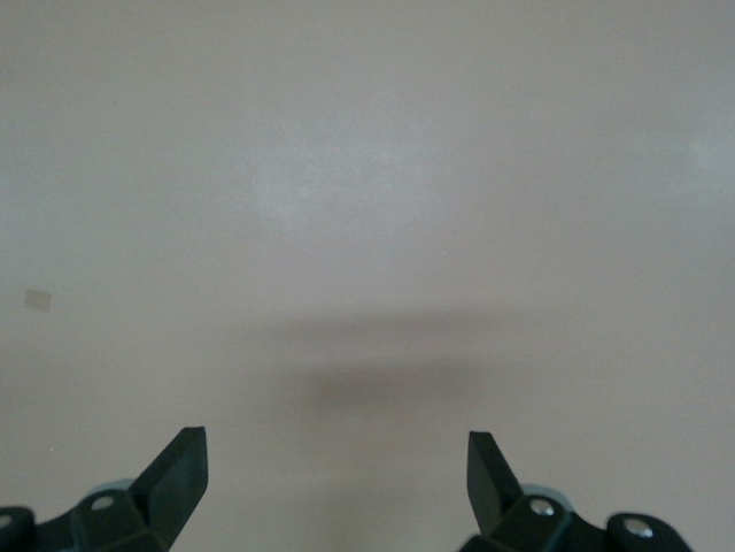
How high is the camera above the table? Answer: It's 555 mm up.
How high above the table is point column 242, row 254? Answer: Its height is 0 mm.
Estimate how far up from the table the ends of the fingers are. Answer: The tips are 396 mm up.
